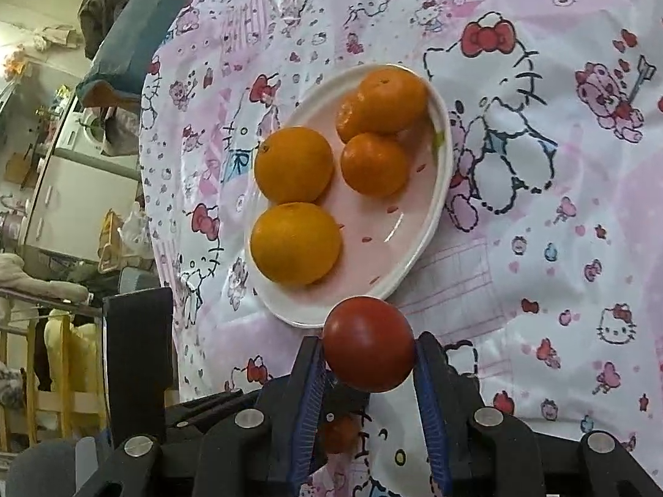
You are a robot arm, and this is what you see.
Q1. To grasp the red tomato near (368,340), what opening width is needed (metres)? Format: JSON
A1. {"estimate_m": 0.027}

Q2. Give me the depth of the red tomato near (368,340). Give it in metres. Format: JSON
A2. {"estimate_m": 0.108}

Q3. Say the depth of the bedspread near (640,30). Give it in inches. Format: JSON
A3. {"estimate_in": 5.6}

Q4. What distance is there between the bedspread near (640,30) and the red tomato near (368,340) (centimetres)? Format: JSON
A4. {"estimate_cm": 21.4}

